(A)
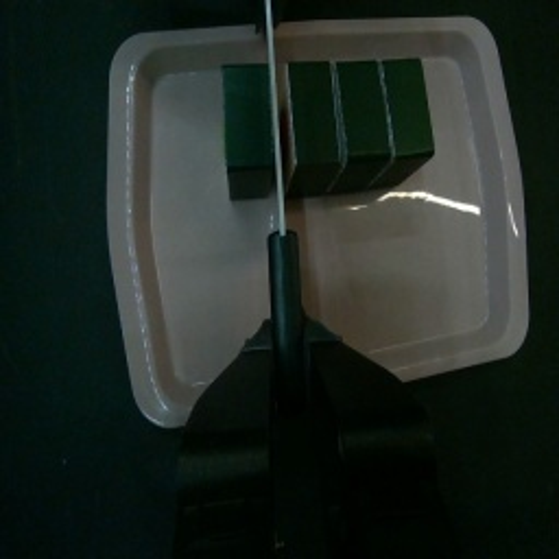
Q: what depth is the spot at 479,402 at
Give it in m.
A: ~0.172 m
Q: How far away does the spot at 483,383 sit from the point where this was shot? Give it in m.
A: ~0.173 m
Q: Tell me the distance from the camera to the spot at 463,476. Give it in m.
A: ~0.170 m
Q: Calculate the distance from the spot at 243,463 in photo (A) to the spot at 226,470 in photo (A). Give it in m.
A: ~0.004 m
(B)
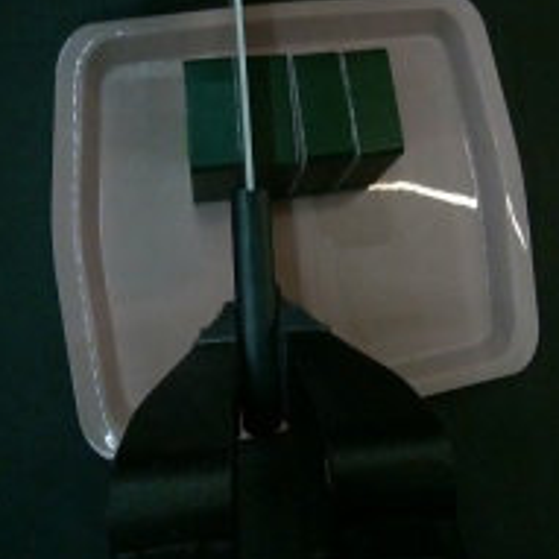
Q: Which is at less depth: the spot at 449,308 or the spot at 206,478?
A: The spot at 206,478
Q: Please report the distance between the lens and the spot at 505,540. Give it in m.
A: ~0.194 m
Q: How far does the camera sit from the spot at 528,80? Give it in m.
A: ~0.212 m
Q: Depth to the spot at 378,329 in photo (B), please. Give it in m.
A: ~0.187 m
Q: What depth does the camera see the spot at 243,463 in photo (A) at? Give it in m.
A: ~0.071 m
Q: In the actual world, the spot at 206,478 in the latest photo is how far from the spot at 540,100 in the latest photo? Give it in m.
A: ~0.208 m
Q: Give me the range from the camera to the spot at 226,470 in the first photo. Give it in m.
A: ~0.070 m
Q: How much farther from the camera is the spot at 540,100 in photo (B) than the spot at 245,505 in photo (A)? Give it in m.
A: 0.142 m
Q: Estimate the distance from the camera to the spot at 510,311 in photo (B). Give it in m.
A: ~0.192 m
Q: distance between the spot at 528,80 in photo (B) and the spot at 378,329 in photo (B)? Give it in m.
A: ~0.113 m
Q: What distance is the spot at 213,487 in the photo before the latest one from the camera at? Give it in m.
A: ~0.070 m
